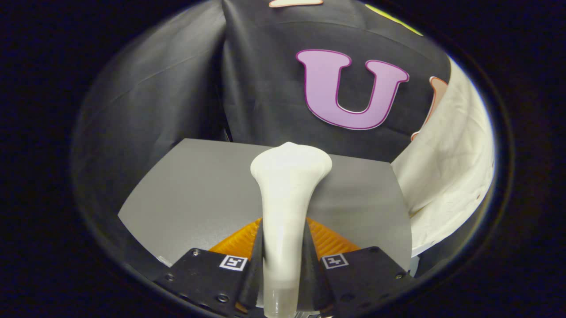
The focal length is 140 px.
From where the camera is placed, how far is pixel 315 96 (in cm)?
40.4

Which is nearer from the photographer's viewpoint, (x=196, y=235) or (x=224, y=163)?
(x=196, y=235)

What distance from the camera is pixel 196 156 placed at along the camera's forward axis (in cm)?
28.7

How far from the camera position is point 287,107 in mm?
448

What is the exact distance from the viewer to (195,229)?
16.3 centimetres

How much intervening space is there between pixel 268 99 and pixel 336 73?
239 mm

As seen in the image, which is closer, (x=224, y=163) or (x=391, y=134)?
(x=224, y=163)

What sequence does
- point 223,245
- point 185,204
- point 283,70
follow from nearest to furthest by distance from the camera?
point 223,245
point 185,204
point 283,70

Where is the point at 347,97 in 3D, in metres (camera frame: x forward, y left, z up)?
(0.380, -0.189, 0.243)

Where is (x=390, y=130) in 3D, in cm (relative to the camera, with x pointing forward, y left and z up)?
(40.5, -36.6, 13.8)

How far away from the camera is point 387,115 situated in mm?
367

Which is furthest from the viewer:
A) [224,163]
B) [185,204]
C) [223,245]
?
[224,163]

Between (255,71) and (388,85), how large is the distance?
0.406 m

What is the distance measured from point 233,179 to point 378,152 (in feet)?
1.730

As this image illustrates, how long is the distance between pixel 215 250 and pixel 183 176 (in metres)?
0.236

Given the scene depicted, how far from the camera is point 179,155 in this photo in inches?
11.58

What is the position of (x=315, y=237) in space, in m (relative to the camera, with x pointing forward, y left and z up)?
(0.103, -0.023, -0.068)

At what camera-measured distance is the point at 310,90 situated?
391 mm

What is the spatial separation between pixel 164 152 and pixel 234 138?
0.273 m

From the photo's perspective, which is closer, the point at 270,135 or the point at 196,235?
the point at 196,235

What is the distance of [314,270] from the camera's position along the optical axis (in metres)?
0.060

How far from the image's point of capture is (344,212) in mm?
189

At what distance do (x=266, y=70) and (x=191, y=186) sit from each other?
0.409 meters
